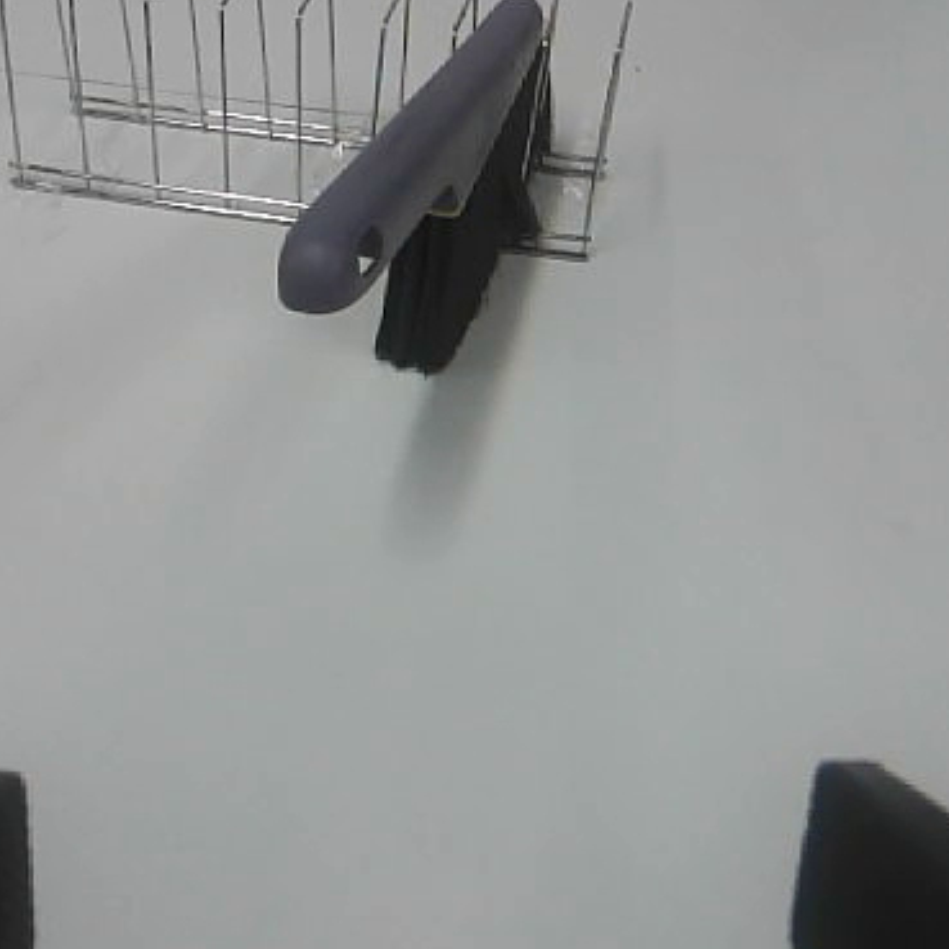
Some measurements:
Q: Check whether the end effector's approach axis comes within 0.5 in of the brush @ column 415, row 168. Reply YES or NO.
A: NO
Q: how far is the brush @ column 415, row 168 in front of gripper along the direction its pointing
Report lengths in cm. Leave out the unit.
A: 36.4
